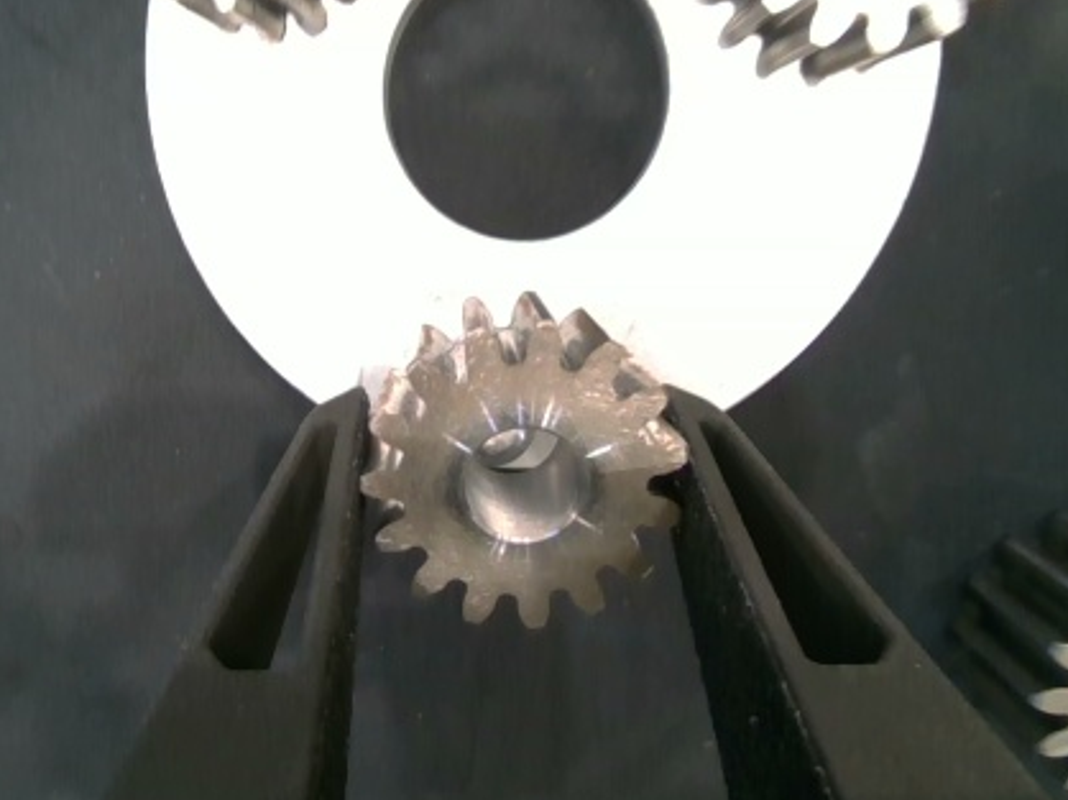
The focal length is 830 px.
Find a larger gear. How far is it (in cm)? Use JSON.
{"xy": [527, 440], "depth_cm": 10.6}
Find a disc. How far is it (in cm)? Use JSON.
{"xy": [719, 264], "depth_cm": 14.9}
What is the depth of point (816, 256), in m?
0.147
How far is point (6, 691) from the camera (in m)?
0.201
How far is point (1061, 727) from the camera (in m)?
0.152
